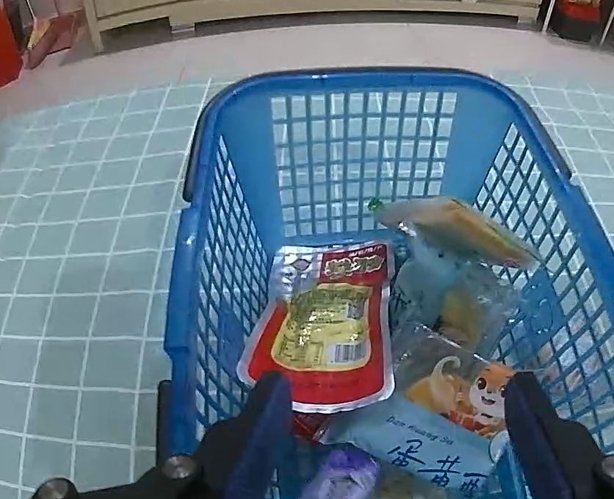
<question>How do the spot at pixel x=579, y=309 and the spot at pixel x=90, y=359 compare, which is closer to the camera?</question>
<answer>The spot at pixel x=579, y=309.</answer>
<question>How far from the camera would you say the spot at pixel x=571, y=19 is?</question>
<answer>Approximately 134.4 centimetres.</answer>
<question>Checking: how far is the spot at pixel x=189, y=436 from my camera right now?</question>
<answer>Approximately 13.0 centimetres.</answer>
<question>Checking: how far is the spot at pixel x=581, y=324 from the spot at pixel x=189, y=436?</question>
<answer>Approximately 17.0 centimetres.</answer>
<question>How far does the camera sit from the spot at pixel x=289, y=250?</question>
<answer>Approximately 32.3 centimetres.</answer>
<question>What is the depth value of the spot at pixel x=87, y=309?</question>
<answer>Approximately 32.2 centimetres.</answer>
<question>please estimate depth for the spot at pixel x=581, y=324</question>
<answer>Approximately 17.6 centimetres.</answer>
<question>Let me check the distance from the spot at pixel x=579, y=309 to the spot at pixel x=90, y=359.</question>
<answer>Approximately 31.1 centimetres.</answer>
